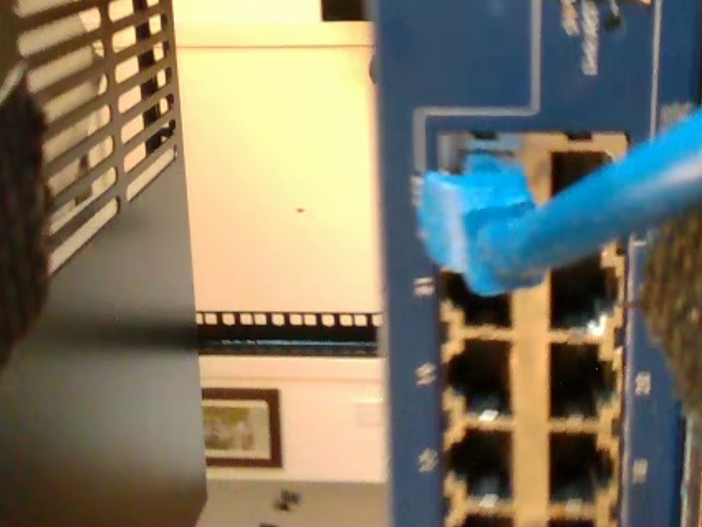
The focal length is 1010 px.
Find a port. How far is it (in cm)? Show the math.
Position in the image: (581, 471)
Opposite edges: (581, 435), (581, 501)
Size in pixels = 501 − 435 = 66 px
Real size ≈ 1.3 cm
Distance from the camera = focal length × real size ÷ size in pixels = 1010 × 1.3 ÷ 66 = 19.9 cm
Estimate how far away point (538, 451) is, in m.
0.20
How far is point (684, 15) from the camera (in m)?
0.17
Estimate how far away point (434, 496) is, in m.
0.20
